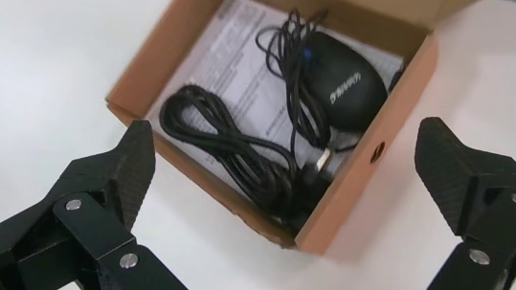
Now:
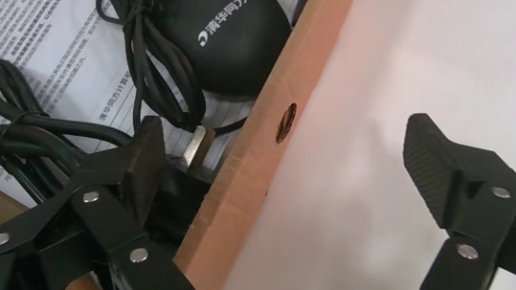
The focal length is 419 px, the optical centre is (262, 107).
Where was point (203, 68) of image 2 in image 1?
[331, 115]
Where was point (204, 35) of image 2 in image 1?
[333, 97]
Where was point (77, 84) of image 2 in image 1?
[252, 111]
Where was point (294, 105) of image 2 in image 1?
[383, 142]
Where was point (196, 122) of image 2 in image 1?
[325, 146]
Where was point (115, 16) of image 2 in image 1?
[278, 72]
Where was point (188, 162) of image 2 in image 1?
[318, 168]
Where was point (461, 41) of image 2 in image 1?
[504, 110]
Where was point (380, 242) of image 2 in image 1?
[429, 231]
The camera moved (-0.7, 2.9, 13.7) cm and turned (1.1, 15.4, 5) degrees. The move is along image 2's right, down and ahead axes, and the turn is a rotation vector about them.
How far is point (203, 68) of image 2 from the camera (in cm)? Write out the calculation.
In image 1: (331, 115)
Lens distortion: small
Corrected for the turn = (331, 115) rotated by (-1.1, -15.4, -5) degrees = (219, 122)
Shift in y = 122 − 68 = 54 px
Pixels from centre = 122 − 107 = 15 px
Depth = (focal length × move down − pixels from centre × move ahead) / shift = (419 × 2.9 − 15 × 13.7) / 54 = (1215.1 − 205.5) / 54 = 1009.6 / 54 = 18.7 cm
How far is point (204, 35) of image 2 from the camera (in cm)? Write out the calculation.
In image 1: (333, 97)
Lens distortion: small
Corrected for the turn = (333, 97) rotated by (-1.1, -15.4, -5) degrees = (219, 104)
Shift in y = 104 − 35 = 69 px
Pixels from centre = 104 − 107 = -3 px
Depth = (focal length × move down − pixels from centre × move ahead) / shift = (419 × 2.9 − (-3) × 13.7) / 69 = (1215.1 − (-41.1)) / 69 = 1256.2 / 69 = 18.2 cm
